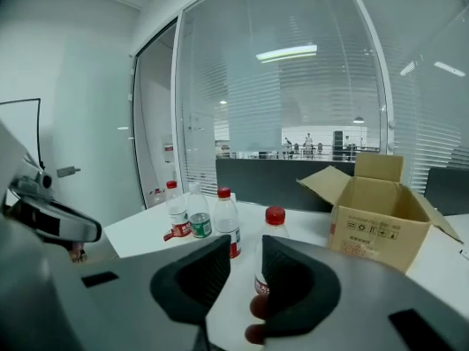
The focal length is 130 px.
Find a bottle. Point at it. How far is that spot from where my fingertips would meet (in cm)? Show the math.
Where the fingertips would meet: at (236, 232), depth ≈ 10.7 cm
Bottle: at (227, 224), depth ≈ 30.3 cm
Forward = object depth − fingertip depth = 30.3 − 10.7 = 19.6 cm
Right of the fingertips ≈ -3.5 cm
Down from the fingertips ≈ 7.8 cm
Straight-line distance = √(forward² + right² + down²) = √(19.6² + (-3.5)² + 7.8²) = 21.4 cm
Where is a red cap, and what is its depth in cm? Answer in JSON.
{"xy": [274, 212], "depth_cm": 19.8}
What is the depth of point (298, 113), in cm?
59.3
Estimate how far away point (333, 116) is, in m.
0.521
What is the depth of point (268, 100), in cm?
64.3
